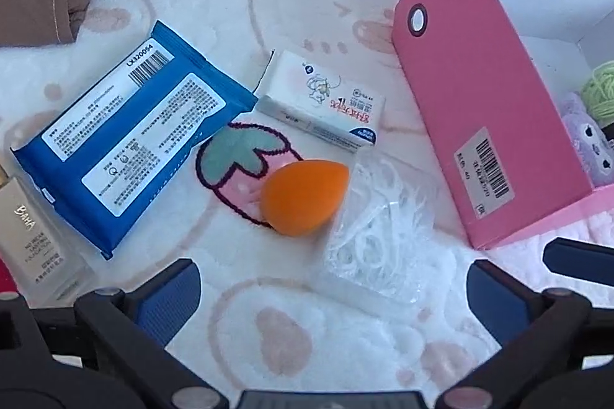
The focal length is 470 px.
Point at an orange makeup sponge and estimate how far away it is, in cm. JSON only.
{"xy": [301, 196], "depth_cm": 24.8}
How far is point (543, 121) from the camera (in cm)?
23.8
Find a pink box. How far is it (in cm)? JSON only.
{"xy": [502, 28], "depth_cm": 25.9}
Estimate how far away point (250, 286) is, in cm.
24.4
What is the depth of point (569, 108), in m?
0.38
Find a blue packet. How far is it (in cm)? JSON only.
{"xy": [102, 162], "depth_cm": 23.2}
